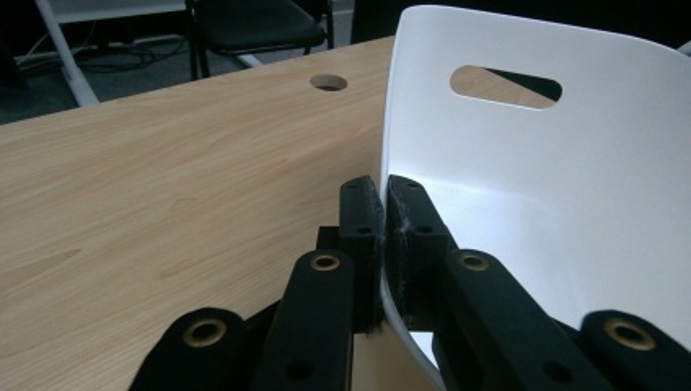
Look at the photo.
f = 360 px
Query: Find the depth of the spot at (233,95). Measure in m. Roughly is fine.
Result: ~0.42 meters
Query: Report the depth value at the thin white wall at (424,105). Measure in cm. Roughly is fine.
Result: ~27 centimeters
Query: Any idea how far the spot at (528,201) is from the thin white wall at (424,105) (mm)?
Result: ~124 millimeters
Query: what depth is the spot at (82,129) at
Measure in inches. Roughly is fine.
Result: ~13 inches
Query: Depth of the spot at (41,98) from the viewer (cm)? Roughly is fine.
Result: ~140 centimeters
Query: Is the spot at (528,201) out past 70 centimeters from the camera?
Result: no
